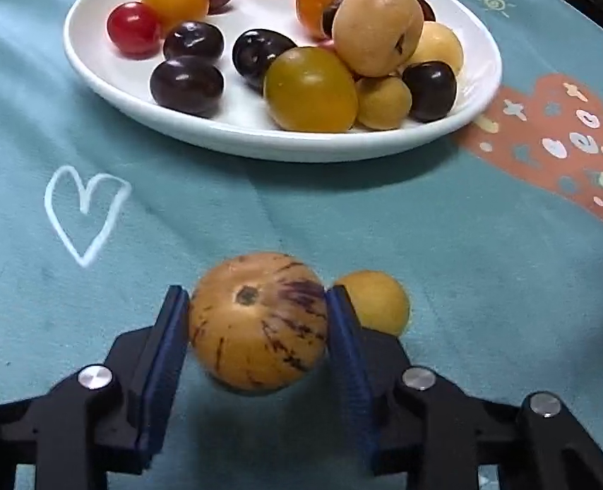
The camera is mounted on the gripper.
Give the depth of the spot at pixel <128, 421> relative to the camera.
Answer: 7.2cm
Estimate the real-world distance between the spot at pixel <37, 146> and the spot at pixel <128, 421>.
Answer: 16.0cm
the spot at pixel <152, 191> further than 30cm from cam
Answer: no
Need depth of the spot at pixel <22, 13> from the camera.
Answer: 24.9cm
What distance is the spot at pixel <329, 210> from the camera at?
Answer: 17.5cm
